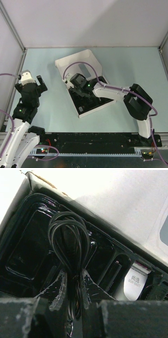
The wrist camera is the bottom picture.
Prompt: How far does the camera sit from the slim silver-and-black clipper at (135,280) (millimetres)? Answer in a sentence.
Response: The depth of the slim silver-and-black clipper at (135,280) is 200 millimeters.

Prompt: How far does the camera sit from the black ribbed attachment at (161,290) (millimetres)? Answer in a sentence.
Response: The depth of the black ribbed attachment at (161,290) is 210 millimeters.

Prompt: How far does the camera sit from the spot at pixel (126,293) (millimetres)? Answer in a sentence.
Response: The depth of the spot at pixel (126,293) is 194 millimeters.

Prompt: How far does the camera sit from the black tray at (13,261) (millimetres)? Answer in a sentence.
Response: The depth of the black tray at (13,261) is 167 millimeters.

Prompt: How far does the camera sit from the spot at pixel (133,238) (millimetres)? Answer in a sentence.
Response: The depth of the spot at pixel (133,238) is 163 millimeters.

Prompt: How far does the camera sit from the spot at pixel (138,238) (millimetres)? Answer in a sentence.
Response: The depth of the spot at pixel (138,238) is 165 millimeters.

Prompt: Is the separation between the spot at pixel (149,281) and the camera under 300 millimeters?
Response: Yes.

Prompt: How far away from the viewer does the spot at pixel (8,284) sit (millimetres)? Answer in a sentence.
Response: The depth of the spot at pixel (8,284) is 153 millimeters.

